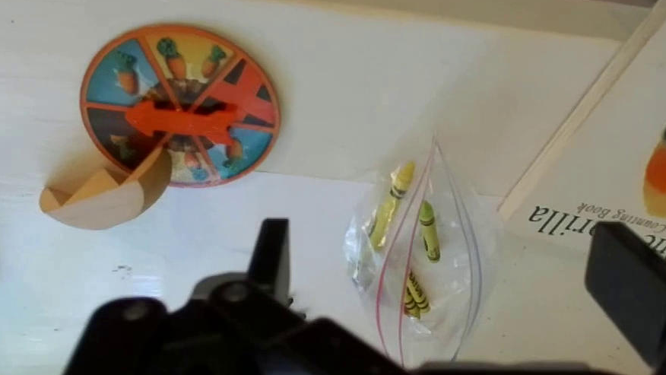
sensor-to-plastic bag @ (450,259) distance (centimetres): 37.7
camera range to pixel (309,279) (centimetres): 37.6
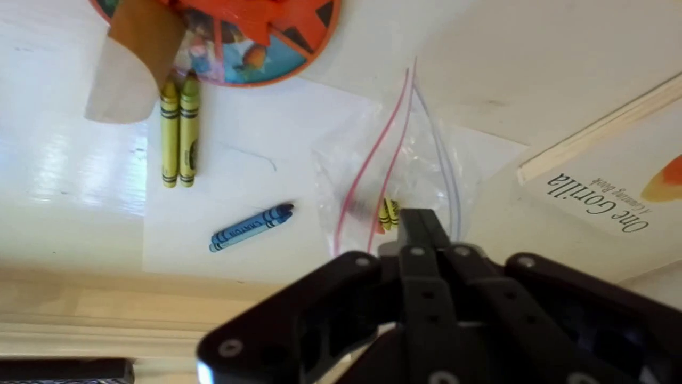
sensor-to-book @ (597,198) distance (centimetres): 27.5
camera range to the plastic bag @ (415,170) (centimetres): 25.6
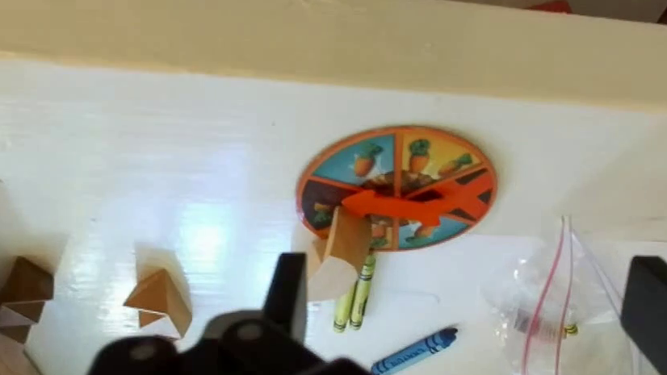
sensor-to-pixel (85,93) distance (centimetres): 22.8
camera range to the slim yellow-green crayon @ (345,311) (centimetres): 36.3
